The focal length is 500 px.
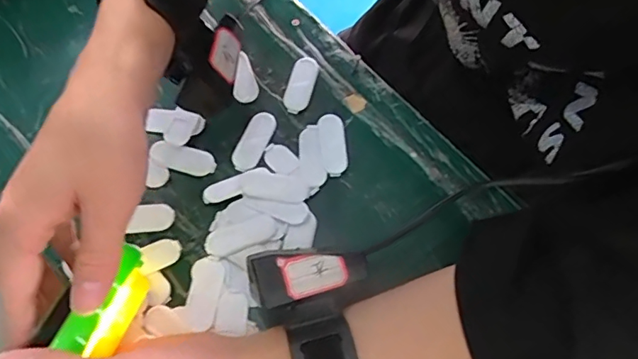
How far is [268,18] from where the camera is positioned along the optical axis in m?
0.429

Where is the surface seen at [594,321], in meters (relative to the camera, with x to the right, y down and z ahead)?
(0.140, 0.072, 0.255)

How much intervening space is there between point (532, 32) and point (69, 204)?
28.7cm

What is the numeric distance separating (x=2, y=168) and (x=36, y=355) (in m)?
0.191

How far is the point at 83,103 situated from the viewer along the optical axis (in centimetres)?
25.0

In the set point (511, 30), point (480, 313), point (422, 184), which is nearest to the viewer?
point (480, 313)

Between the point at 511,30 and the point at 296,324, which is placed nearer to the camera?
the point at 296,324

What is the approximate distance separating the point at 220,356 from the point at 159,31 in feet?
0.604

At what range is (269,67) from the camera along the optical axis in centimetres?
41.1

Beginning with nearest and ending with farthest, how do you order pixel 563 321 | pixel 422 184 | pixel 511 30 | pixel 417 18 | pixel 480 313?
pixel 563 321 → pixel 480 313 → pixel 511 30 → pixel 422 184 → pixel 417 18

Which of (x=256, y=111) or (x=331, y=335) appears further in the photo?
(x=256, y=111)

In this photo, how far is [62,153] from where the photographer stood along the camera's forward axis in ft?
0.805

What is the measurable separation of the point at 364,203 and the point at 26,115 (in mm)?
271

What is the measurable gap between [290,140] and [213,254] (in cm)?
10.4

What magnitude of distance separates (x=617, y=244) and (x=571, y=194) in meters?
0.050

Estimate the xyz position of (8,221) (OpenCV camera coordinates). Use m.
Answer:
(-0.149, 0.020, 0.240)

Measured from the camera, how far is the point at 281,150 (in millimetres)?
380

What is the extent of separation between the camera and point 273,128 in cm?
38.6

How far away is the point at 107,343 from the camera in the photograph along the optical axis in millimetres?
277

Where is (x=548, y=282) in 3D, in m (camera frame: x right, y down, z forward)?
(0.127, 0.057, 0.277)

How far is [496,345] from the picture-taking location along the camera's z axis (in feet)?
0.900

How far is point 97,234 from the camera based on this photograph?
0.830 feet

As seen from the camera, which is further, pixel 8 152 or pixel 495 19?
pixel 8 152
